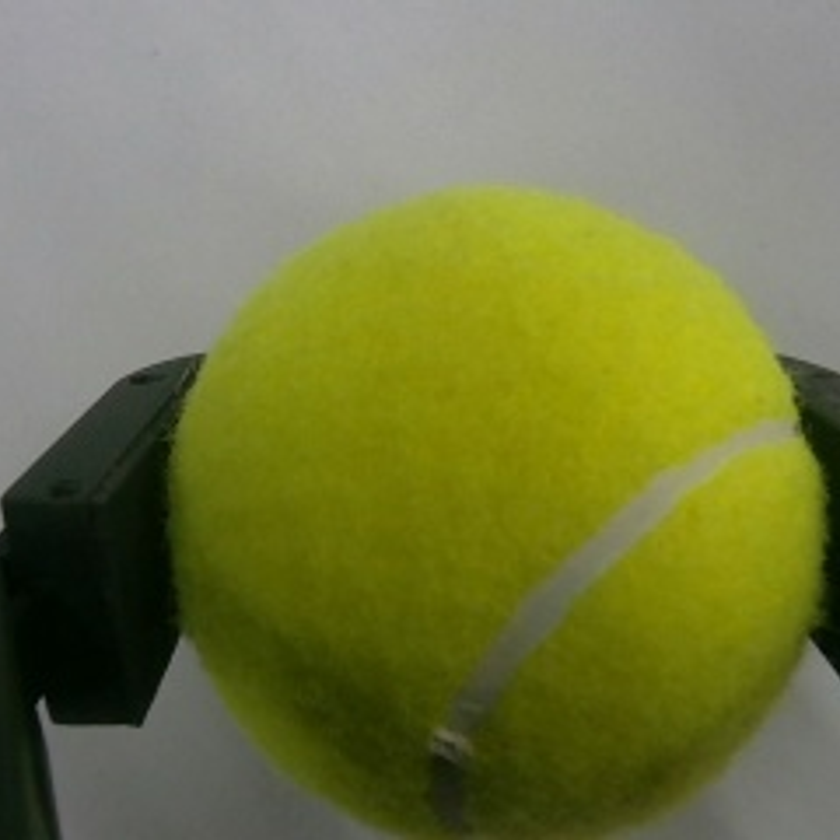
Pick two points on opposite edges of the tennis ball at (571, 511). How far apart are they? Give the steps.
Physical span ~ 6.6 cm
Edges: (173, 511), (820, 511)
Span in the image = 820 - 173 = 647 px
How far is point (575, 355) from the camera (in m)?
0.067
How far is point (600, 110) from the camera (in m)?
0.119
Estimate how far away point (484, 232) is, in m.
0.075
